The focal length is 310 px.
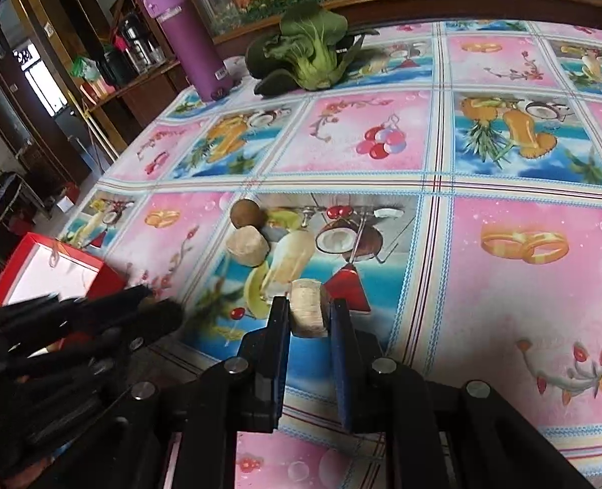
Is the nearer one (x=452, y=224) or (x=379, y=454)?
(x=379, y=454)

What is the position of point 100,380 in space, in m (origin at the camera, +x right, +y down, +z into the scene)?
(-0.077, 0.053, 0.091)

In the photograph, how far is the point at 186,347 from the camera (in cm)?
17.1

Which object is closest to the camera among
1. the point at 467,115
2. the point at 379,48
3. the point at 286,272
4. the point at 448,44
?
the point at 286,272

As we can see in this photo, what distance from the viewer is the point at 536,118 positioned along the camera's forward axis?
184mm

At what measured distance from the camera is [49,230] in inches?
96.24

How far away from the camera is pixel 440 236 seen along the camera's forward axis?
0.519 ft

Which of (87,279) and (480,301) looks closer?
(480,301)

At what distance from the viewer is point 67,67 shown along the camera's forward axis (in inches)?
52.25

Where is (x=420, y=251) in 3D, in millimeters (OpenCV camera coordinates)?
(64, 4, 157)

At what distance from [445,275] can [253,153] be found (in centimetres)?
20.8

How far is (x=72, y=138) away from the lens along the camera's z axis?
3.011 m

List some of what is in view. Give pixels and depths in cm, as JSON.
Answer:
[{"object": "pale cut fruit chunk", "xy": [308, 309], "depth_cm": 11.3}]

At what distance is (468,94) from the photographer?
0.232 m

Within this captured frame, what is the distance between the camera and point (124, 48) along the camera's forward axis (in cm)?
131.3

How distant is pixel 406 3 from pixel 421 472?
119.6cm

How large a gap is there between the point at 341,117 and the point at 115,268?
10.02 inches

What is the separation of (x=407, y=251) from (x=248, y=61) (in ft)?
0.892
